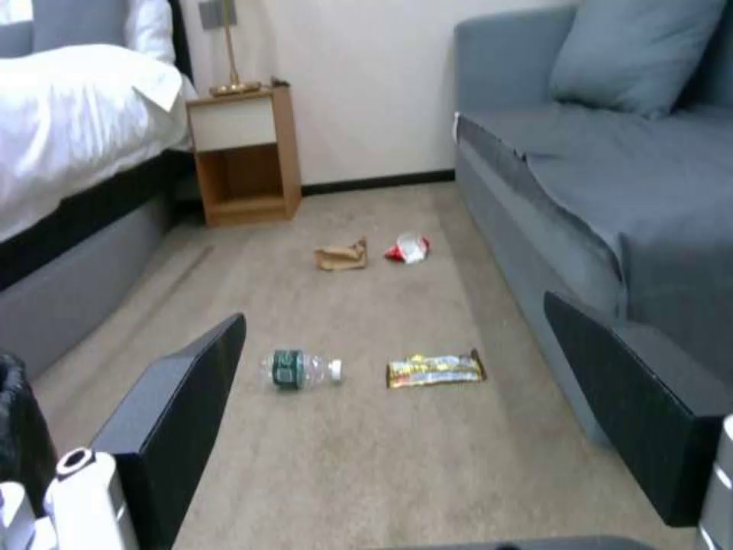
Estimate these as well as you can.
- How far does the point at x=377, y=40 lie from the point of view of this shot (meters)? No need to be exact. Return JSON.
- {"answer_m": 1.8}
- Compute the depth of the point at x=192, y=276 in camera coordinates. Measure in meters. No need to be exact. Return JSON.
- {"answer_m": 1.4}
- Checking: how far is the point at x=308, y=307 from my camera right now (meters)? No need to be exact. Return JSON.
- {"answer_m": 1.1}
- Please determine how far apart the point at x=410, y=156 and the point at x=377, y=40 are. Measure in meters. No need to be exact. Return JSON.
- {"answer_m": 0.4}
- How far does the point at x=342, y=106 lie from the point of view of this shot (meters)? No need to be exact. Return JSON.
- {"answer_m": 1.9}
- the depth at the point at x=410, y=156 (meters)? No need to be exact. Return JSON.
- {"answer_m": 2.0}
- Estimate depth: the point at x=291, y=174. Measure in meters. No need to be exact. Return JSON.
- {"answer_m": 1.8}
